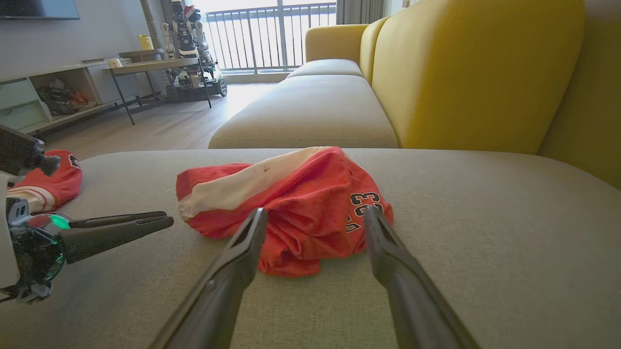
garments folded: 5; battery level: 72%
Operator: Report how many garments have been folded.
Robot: 5 garments
Operator: Quick one: depth of the yellow backrest seen at [475, 68]?
Robot: 50.7 cm
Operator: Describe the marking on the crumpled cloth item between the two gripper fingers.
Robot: Dark numbers with a light outline
Operator: When you look at this picture and think about how far things are from the camera, which would you say is nearer, the spot at [328, 58] or the garment seen at [291, 203]?
Robot: the garment seen at [291, 203]
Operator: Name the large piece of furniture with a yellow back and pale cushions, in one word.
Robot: Sofa
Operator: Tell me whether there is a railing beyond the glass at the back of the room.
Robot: Yes, there is.
